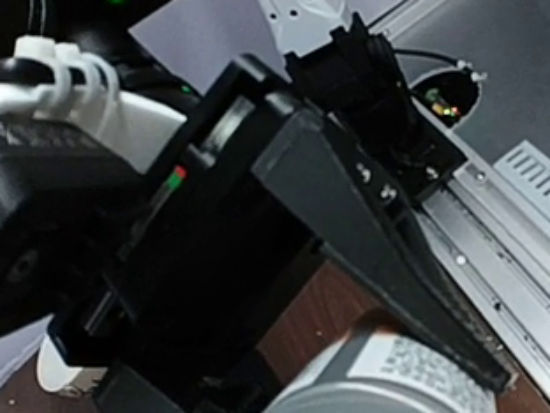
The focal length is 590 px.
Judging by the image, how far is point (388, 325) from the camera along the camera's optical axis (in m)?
0.141

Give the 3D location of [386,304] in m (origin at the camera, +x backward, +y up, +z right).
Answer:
(-0.131, -0.022, 0.025)

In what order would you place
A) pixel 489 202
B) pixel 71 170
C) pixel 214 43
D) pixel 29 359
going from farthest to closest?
pixel 29 359, pixel 214 43, pixel 489 202, pixel 71 170

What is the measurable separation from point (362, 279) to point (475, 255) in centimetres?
35.7

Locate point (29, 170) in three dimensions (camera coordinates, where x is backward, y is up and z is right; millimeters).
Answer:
(-81, 5, -36)

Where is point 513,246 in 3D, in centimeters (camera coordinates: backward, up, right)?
(-43.8, -3.1, 18.7)

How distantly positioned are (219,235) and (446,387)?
0.223 feet

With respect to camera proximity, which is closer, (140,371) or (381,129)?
(140,371)

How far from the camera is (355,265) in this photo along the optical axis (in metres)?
0.130

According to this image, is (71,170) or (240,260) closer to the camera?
(71,170)

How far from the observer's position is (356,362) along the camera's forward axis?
0.370 feet

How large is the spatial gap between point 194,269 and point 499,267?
0.347 metres

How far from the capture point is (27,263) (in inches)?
3.60

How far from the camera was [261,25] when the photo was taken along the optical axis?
2.319ft

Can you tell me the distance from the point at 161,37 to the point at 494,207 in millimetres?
433

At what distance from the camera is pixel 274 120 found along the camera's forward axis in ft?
0.445

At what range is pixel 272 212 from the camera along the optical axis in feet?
0.519

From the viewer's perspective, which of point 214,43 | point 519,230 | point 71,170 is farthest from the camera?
point 214,43

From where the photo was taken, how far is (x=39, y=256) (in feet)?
0.311

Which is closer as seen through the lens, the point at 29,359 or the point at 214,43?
the point at 214,43

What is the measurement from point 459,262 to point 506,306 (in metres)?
0.064

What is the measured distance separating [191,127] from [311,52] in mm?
362

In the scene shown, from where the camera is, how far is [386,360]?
11.2cm
